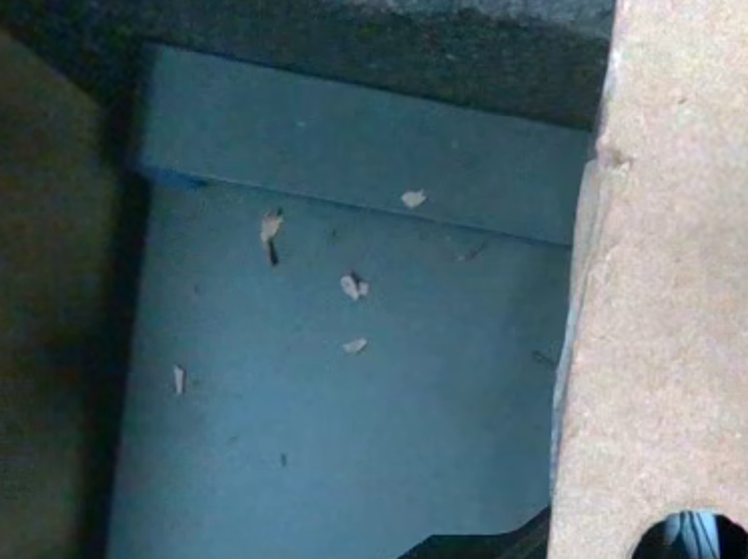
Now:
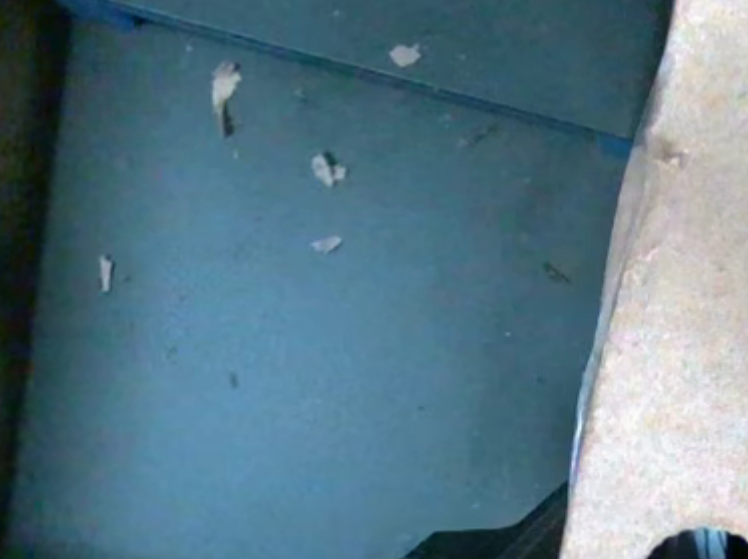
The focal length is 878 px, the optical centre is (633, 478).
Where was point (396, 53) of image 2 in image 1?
[405, 197]
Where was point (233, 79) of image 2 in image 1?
[277, 221]
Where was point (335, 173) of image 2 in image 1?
[360, 288]
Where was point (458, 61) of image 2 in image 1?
[455, 200]
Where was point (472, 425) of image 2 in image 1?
[478, 486]
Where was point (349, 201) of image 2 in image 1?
[372, 310]
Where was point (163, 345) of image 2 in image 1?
[225, 435]
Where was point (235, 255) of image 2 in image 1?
[282, 359]
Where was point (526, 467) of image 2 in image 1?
[525, 519]
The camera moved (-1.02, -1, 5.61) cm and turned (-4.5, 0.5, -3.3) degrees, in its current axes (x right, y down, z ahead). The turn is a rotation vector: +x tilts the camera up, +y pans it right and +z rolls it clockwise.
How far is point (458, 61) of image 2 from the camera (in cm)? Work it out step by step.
Same point in image 1: (455, 200)
Lens distortion: small
With the camera's turn undone = (455, 200) rotated by (4.5, -0.5, 3.3) degrees = (461, 111)
Shift in y = 111 - 61 = 50 px
Pixels from centre = 111 - 478 = -367 px
Depth = (focal length × move down - pixels from centre × move ahead) / shift = (878 × (-1) - (-367) × 5.61) / 50 = (-878 - (-2058.87)) / 50 = 1180.87 / 50 = 23.6 cm
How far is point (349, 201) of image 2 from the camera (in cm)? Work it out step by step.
Same point in image 1: (372, 310)
Lens distortion: small
With the camera's turn undone = (372, 310) rotated by (4.5, -0.5, 3.3) degrees = (371, 221)
Shift in x = 371 - 349 = 22 px
Pixels from centre = 371 - 633 = -262 px
Depth = (focal length × move right - pixels from centre × move ahead) / shift = (878 × (-1.02) - (-262) × 5.61) / 22 = (-895.56 - (-1469.82)) / 22 = 574.26 / 22 = 26.1 cm
